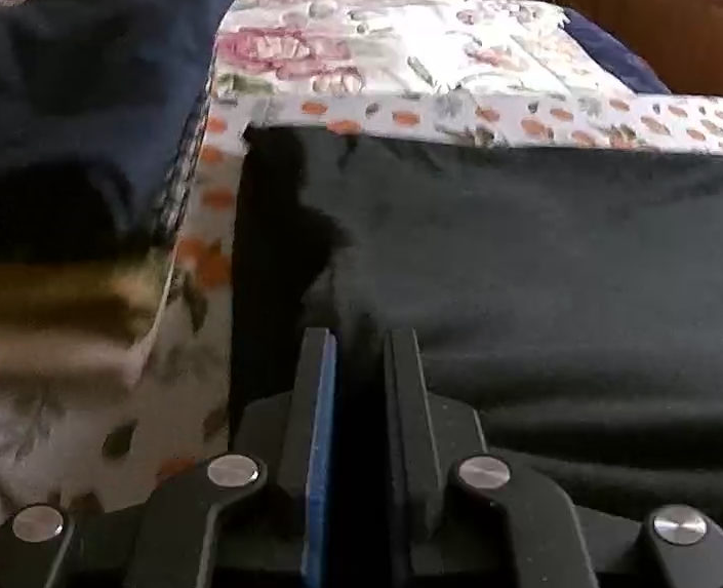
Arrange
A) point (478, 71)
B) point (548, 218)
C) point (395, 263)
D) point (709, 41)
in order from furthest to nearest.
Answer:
point (709, 41), point (478, 71), point (548, 218), point (395, 263)

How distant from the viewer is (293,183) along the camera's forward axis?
13.11 inches

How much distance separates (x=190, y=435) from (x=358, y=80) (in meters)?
0.94

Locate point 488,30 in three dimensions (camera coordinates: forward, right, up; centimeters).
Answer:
(133.9, 29.5, 59.5)

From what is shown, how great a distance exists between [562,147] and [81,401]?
1.102 feet

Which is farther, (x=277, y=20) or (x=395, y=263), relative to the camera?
(x=277, y=20)

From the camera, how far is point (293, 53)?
43.86 inches

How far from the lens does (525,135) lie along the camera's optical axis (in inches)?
16.92

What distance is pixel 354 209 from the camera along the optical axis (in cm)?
32.8

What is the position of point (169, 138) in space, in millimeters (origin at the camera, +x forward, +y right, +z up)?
(248, -80, 63)

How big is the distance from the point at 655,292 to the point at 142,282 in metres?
0.25

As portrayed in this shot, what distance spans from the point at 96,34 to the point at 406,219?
191mm

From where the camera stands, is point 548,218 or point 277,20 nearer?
point 548,218

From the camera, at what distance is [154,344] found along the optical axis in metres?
0.26

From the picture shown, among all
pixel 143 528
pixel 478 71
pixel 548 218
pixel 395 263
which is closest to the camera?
pixel 143 528

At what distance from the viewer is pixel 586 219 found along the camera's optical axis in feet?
1.16

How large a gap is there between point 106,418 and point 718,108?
58.8 centimetres

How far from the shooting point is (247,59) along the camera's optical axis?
1.07m

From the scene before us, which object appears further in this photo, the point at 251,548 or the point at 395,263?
the point at 395,263

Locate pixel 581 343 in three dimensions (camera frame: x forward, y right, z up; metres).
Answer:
(0.272, 0.098, -0.024)

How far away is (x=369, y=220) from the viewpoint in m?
0.32

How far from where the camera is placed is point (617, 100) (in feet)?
1.66

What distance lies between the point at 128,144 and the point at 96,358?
3.23 inches
